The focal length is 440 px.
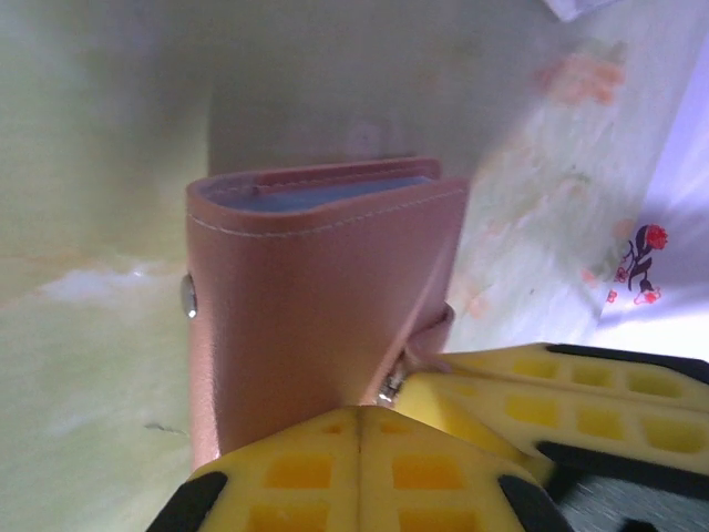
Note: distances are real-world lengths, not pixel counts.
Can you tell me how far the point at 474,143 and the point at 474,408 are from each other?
8.6 cm

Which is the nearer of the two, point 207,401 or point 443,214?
point 207,401

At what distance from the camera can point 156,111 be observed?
0.203ft

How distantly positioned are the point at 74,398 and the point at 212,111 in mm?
49

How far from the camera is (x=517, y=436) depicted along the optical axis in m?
0.078

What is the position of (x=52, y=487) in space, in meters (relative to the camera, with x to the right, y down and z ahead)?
(-0.048, 0.035, 0.069)

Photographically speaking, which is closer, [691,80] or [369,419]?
[369,419]

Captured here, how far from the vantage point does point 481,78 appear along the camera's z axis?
0.127 metres

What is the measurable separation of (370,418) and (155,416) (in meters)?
0.040

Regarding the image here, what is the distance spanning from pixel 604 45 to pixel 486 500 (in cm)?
22.3

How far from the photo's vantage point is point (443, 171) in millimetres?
129

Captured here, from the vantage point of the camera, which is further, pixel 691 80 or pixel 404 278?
pixel 691 80

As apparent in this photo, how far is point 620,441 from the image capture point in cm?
7.6

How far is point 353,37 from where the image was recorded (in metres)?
0.085

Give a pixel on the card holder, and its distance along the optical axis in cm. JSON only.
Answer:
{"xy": [320, 310], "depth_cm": 7.5}

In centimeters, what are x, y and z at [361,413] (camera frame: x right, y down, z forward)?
(0.1, 2.9, 8.5)

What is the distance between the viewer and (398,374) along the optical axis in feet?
0.351

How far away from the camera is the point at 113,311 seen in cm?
6.7
